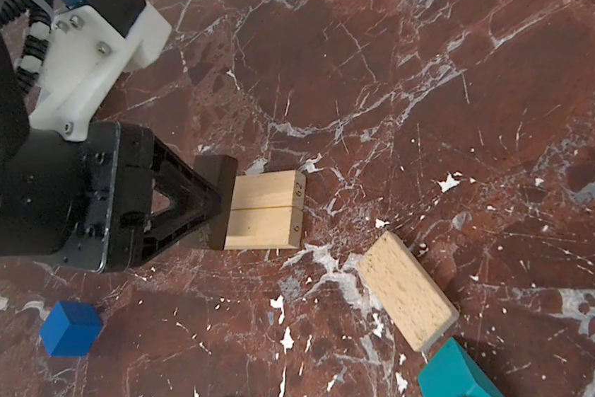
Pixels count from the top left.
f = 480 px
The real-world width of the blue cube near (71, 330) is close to 4.0 cm.
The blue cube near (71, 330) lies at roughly 38.6 cm from the camera.
